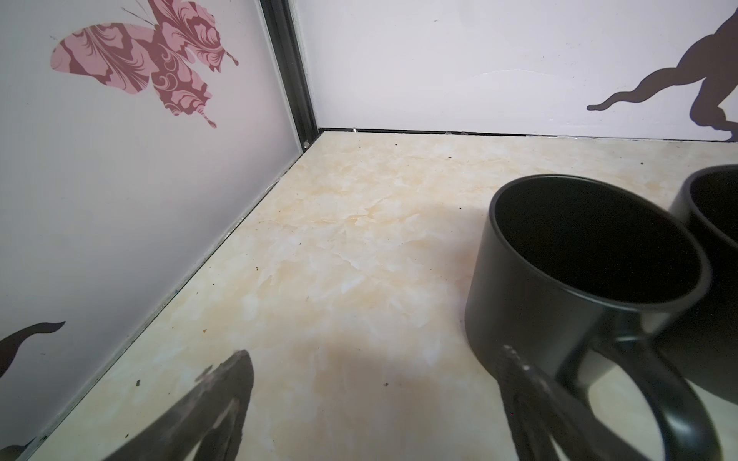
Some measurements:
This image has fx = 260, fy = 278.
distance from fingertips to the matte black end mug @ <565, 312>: 7.9 centimeters
